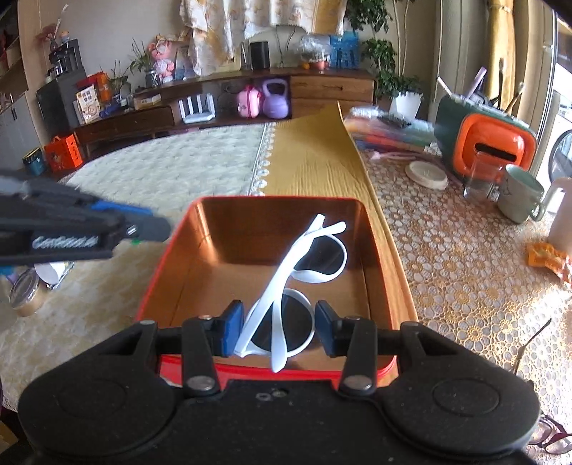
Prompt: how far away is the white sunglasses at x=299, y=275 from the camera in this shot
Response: About 6.6 inches

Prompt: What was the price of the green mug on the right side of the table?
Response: The price of the mug cannot be determined from the photo.

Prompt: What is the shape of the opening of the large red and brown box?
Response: The opening of the box is roughly rectangular.

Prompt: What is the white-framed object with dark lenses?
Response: It is a pair of sunglasses.

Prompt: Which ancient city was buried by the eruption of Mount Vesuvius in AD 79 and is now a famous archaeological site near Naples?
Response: Pompeii

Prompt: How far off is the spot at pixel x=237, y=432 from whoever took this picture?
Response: About 1.6 inches

